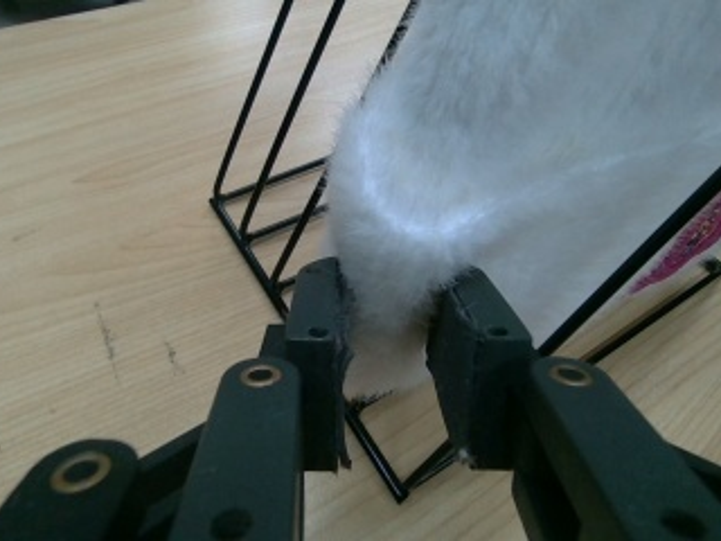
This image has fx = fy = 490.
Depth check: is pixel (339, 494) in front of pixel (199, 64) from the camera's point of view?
yep
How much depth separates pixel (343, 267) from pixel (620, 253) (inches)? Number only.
1.5
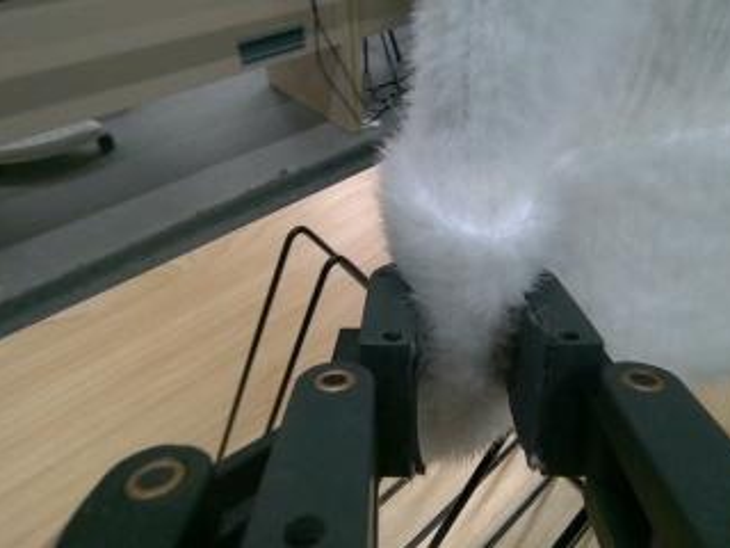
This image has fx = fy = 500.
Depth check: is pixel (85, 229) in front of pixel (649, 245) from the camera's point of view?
nope
